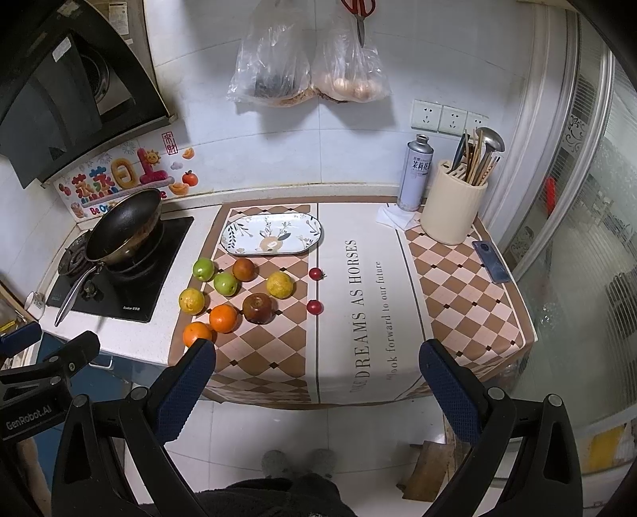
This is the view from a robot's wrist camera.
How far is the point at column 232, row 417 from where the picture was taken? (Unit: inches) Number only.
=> 40.1
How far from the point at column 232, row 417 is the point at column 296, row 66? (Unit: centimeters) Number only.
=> 139.7
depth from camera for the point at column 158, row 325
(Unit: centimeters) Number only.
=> 50.4
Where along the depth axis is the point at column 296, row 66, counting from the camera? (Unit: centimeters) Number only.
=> 41.2
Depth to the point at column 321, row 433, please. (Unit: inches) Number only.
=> 38.1
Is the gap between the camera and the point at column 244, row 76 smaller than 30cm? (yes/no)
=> no
